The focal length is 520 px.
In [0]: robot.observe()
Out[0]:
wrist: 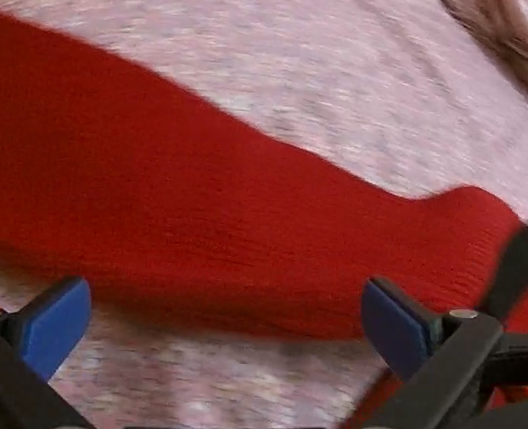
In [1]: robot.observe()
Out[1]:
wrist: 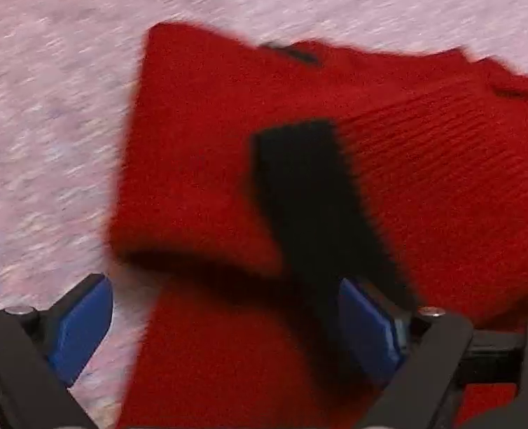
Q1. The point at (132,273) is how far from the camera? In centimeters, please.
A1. 22.7 centimeters

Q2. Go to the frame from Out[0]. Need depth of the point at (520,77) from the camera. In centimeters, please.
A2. 63.9 centimeters

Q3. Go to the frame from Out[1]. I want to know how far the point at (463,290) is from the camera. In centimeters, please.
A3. 18.9 centimeters

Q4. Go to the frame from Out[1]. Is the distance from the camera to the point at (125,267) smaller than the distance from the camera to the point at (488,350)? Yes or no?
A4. no

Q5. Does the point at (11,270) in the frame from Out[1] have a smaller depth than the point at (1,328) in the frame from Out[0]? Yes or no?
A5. no

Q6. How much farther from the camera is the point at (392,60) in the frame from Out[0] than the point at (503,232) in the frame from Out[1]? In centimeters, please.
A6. 23.0 centimeters

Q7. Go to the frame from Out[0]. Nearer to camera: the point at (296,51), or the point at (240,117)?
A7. the point at (240,117)

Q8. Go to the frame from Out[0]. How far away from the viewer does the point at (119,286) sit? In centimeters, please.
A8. 18.5 centimeters

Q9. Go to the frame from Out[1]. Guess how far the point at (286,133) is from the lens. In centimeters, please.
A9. 20.9 centimeters

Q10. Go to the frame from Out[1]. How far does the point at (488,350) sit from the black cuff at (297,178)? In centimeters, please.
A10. 12.2 centimeters

